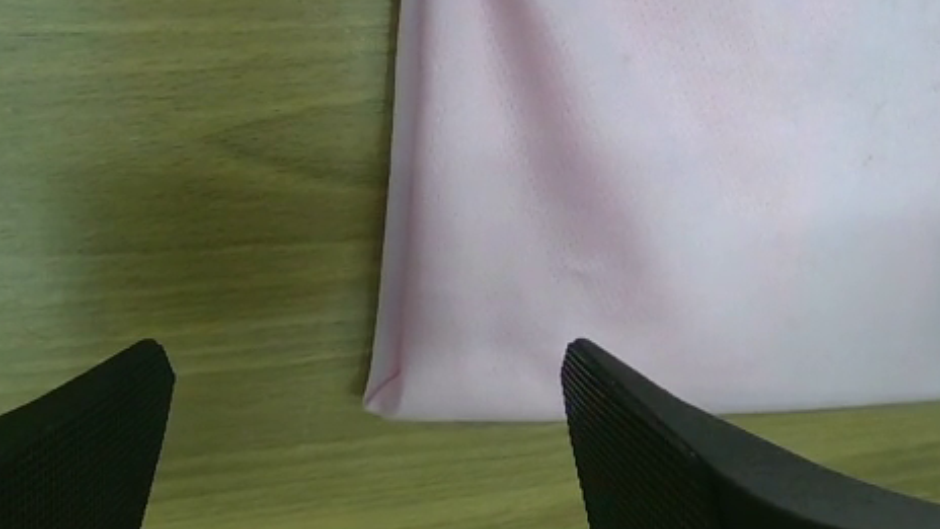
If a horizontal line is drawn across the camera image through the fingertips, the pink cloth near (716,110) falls above it.
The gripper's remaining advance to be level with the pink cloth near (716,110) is 7.4 cm.
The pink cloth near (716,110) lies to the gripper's right.
